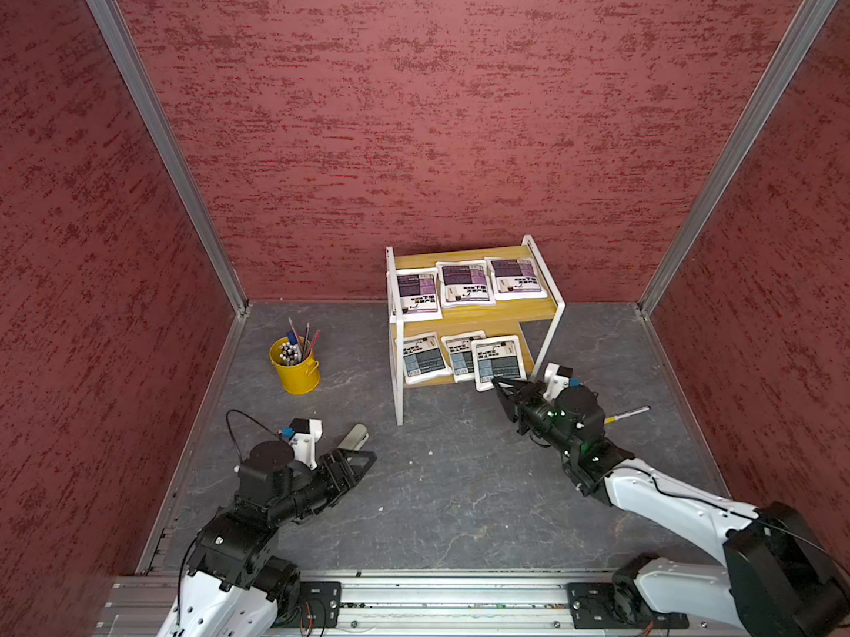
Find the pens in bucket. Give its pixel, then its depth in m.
(295, 349), 1.000 m
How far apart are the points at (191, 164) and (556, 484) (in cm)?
106.4
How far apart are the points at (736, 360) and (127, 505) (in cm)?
127.2
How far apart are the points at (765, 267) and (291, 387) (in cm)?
105.4
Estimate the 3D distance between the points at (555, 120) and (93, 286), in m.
0.91
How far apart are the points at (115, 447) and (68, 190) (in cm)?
44.2
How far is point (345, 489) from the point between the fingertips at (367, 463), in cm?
10.3
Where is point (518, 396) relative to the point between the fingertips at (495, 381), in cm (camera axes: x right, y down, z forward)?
2.3, 1.8, -10.2
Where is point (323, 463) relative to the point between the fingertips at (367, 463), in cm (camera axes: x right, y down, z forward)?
-5.5, -2.4, -9.0
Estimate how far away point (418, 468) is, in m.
0.92
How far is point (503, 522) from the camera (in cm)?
85.1
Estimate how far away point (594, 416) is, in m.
0.62
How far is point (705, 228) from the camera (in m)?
1.03
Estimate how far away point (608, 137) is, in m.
0.90
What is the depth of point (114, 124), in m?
0.77
